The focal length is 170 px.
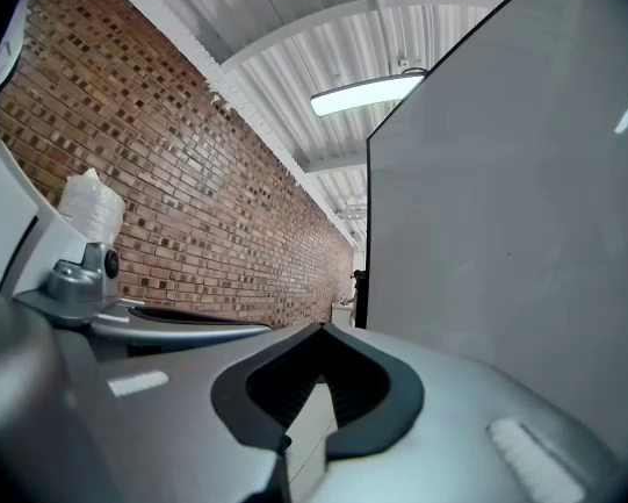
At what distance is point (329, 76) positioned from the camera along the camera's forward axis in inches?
48.82

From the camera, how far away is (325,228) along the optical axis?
3151 millimetres

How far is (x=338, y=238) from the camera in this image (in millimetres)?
3835

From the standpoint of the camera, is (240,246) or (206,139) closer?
(206,139)

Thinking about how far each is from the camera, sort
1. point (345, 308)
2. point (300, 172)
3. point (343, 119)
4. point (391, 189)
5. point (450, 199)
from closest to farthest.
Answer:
point (450, 199)
point (391, 189)
point (343, 119)
point (300, 172)
point (345, 308)

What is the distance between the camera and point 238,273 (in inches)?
55.72

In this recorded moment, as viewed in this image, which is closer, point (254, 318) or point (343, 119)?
point (254, 318)

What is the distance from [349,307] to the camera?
318.3 centimetres

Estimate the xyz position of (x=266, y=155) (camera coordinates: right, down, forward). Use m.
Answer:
(-0.511, -0.998, 1.655)

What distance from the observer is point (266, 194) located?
1.708m

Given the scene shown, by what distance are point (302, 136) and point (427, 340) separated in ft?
8.108

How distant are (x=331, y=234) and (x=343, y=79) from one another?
2.565 meters

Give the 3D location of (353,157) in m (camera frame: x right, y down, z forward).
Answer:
(0.546, -1.325, 2.223)

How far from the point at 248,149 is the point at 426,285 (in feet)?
5.686

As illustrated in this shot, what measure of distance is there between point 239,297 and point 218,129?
1382 mm

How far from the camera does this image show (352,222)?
3998 mm

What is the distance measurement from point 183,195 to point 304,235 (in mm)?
1658

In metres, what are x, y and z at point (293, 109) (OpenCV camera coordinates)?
(-0.268, -1.625, 1.662)

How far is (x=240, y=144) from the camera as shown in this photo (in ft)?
4.408

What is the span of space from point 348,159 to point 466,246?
94.03 inches

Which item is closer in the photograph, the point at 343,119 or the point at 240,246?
the point at 240,246

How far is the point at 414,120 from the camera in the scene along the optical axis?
381mm

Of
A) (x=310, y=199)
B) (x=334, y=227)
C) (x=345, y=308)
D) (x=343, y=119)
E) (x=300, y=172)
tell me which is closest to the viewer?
(x=343, y=119)
